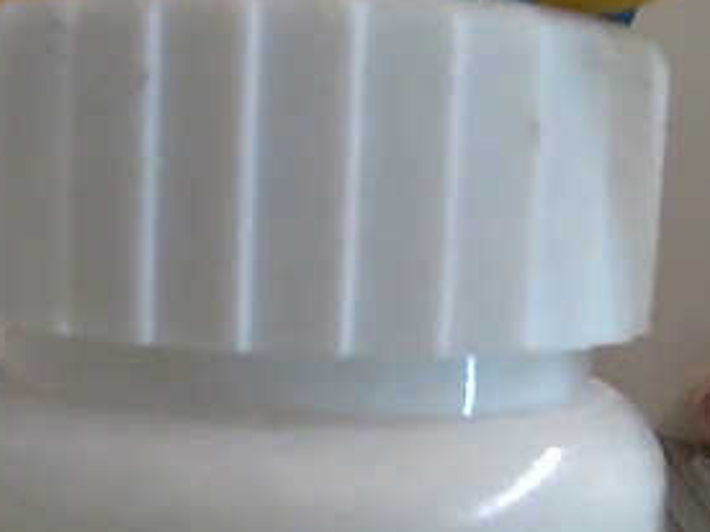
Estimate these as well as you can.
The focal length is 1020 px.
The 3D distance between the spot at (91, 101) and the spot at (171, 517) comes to 19 mm.
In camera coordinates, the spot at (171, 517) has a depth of 44 mm.
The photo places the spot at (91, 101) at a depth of 44 mm.
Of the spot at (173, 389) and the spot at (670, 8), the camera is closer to the spot at (173, 389).
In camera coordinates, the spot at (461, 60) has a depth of 44 mm.
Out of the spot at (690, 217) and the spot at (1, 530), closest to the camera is the spot at (1, 530).
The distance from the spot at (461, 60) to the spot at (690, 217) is 664 mm.
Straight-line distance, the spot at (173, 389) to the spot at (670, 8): 631 mm.
